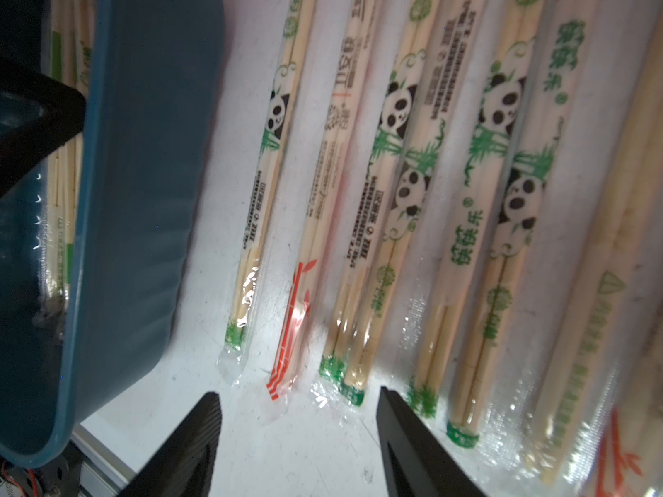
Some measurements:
(1) How far does the camera sit from the spot at x=136, y=167 (millimeters)? Digits only.
Solution: 97
(2) The spot at x=54, y=49 vs the spot at x=213, y=20: is the first one farther from the camera? Write 1 for yes and 0 for no.
Solution: 1
(3) Work out how far the spot at x=205, y=338 is from the camera's viewpoint. [millimeters] Digits only.
Solution: 157
(4) 170 mm — is the spot at x=537, y=52 closer than that to the camera? Write 1 for yes and 0 for no.
Solution: 1
(5) Guess how far the spot at x=80, y=240 is from the lens. [millimeters] Digits only.
Solution: 85
(6) What's the z-distance of the spot at x=562, y=358 from the camera (millimeters)? Digits only.
Solution: 105
